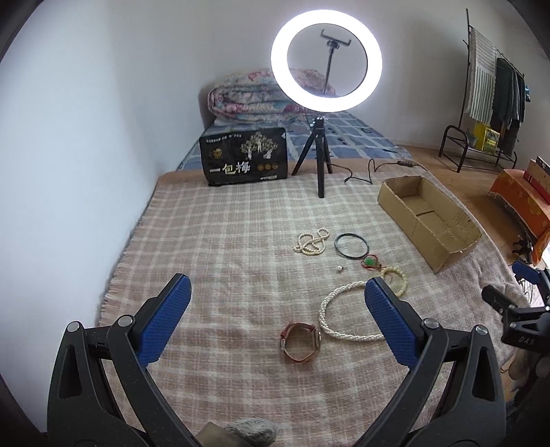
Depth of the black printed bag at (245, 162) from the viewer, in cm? The black printed bag at (245, 162) sits about 55.9 centimeters away.
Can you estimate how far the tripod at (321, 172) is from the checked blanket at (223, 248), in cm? About 30.7 centimeters.
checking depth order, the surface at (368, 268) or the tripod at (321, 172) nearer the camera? The surface at (368, 268), I think.
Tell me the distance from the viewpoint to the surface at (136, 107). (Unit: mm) About 442 millimeters from the camera.
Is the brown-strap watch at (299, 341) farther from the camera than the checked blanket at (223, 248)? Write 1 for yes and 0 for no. 0
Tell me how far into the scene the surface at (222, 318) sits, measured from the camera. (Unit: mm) Its depth is about 292 millimeters.
